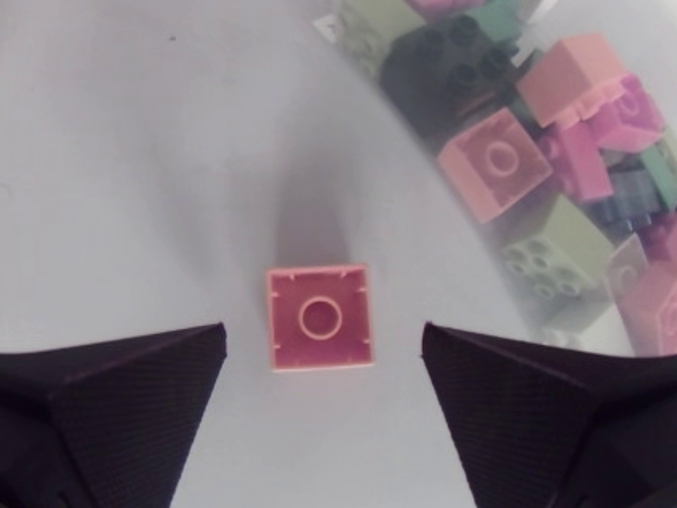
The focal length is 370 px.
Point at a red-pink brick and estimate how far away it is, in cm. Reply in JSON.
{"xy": [319, 316], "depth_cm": 11.1}
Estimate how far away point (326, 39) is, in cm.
15.6
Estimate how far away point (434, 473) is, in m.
0.12
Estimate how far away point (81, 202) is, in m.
0.13
